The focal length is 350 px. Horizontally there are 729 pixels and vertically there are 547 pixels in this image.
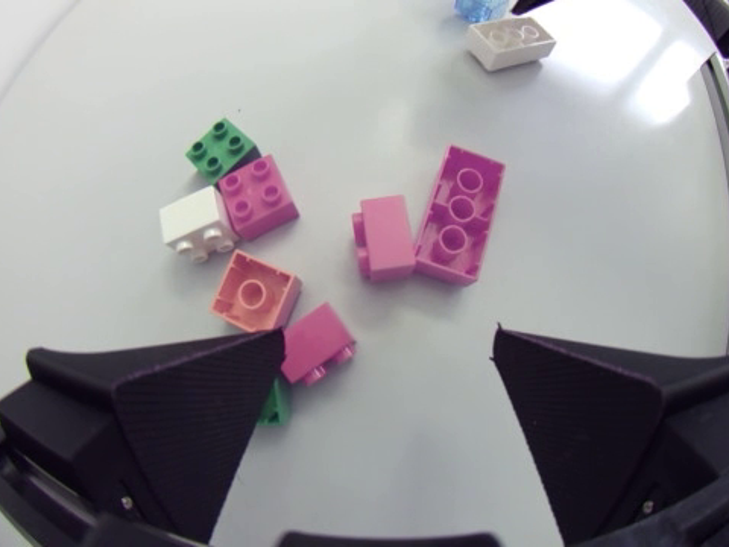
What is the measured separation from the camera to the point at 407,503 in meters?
0.147

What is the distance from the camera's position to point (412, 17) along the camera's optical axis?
209 mm

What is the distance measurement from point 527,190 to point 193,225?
7.01 inches

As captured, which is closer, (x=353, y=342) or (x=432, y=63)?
(x=353, y=342)

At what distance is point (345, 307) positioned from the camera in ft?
0.550

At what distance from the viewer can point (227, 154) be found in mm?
165

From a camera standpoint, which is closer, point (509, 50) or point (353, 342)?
point (353, 342)

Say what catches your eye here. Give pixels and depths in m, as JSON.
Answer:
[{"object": "small red brick", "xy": [254, 294], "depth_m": 0.154}, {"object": "large pink brick", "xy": [459, 213], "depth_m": 0.161}]

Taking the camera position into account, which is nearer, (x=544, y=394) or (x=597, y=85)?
(x=544, y=394)

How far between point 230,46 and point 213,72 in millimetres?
28

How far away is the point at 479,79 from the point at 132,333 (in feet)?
0.882

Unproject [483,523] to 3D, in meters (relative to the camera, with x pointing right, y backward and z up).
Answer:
(0.061, -0.143, -0.137)

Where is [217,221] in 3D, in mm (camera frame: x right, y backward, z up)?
(-67, -146, 23)

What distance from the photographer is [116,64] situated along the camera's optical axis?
21.0cm

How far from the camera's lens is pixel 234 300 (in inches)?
6.10

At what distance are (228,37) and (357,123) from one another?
0.143 metres

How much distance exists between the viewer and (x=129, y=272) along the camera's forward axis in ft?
0.565

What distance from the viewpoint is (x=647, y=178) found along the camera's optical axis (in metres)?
0.181
